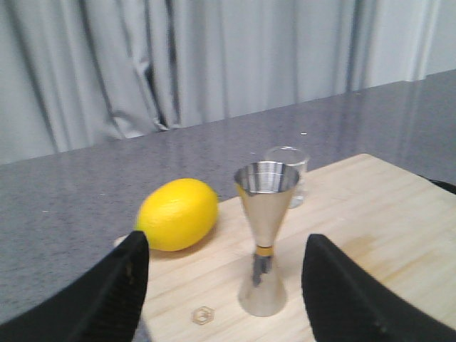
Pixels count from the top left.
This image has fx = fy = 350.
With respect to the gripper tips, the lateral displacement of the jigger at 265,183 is 3.0 centimeters to the right.
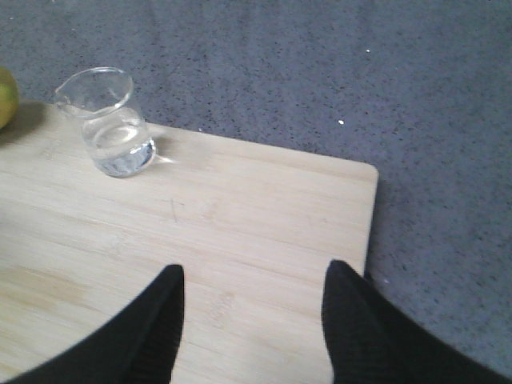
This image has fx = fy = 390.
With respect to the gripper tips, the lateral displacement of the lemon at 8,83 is 18.7 centimeters to the left.
